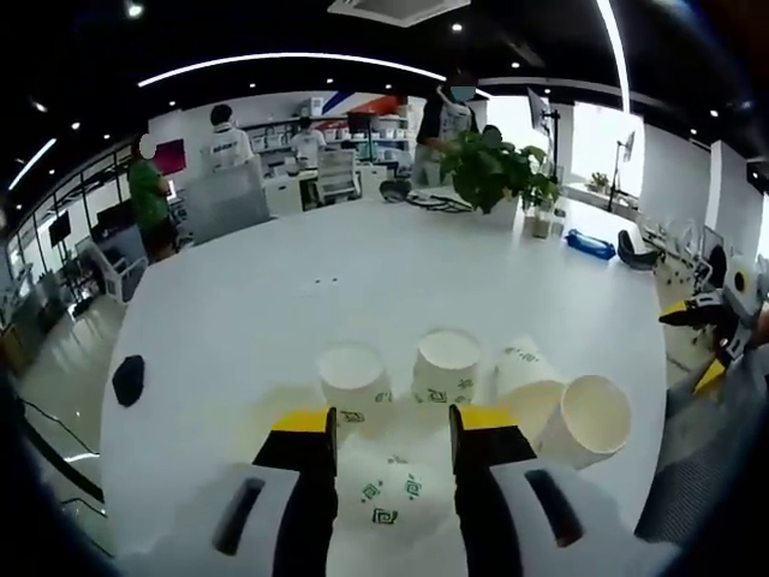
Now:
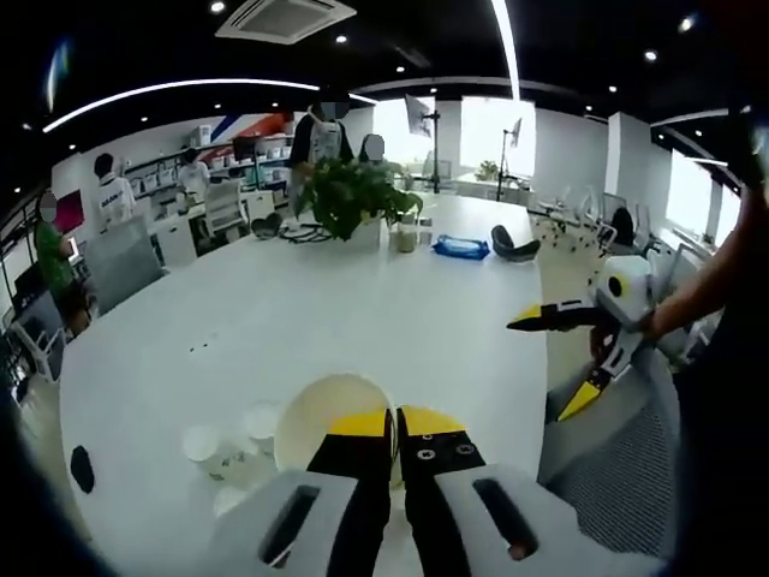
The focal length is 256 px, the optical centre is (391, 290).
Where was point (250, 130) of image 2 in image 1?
[363, 107]
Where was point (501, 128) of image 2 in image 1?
[615, 138]
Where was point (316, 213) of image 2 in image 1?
[456, 183]
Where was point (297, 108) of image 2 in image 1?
[411, 93]
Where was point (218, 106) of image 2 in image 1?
[330, 81]
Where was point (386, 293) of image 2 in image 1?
[527, 269]
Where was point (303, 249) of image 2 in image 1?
[433, 217]
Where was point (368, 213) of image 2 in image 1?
[510, 191]
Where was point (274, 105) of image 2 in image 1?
[387, 86]
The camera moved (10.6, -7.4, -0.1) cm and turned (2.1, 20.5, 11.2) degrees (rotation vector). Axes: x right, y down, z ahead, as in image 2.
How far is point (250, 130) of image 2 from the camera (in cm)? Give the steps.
Same point in image 1: (363, 107)
Lens distortion: too large to triangulate
Depth by eye ≈ 423.7 cm
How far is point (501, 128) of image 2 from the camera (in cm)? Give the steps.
Same point in image 1: (615, 138)
Lens distortion: too large to triangulate
Depth by eye ≈ 408.2 cm
